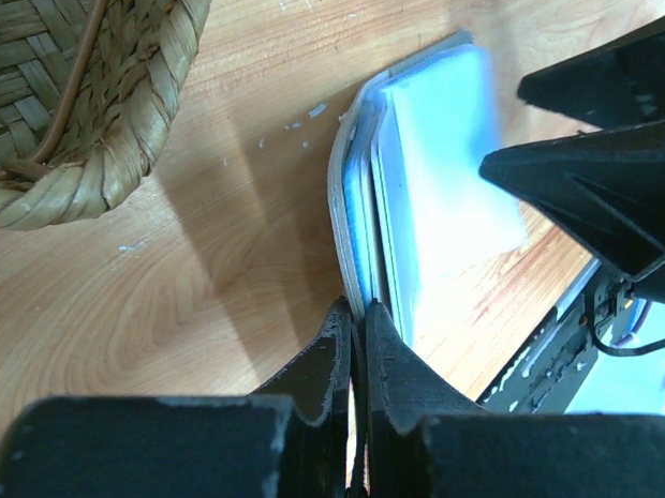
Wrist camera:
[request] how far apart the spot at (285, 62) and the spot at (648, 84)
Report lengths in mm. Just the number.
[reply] 162
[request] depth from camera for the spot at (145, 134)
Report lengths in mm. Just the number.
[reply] 71
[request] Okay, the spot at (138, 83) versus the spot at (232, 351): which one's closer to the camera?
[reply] spot at (138, 83)
